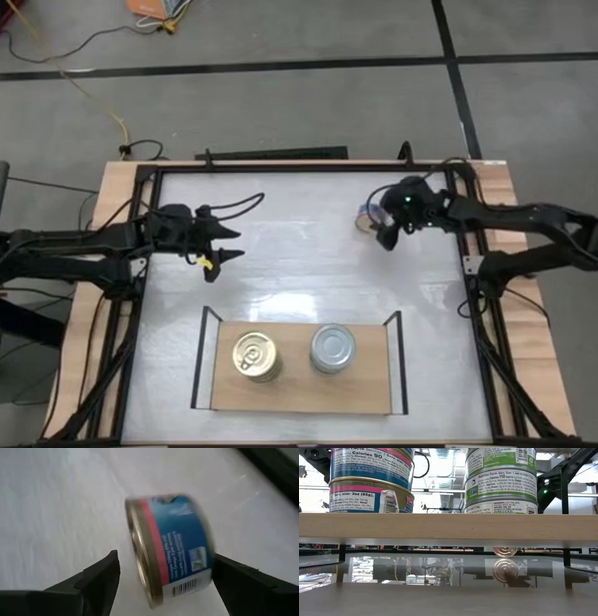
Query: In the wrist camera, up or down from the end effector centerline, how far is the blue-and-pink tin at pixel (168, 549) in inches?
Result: 0.7 inches up.
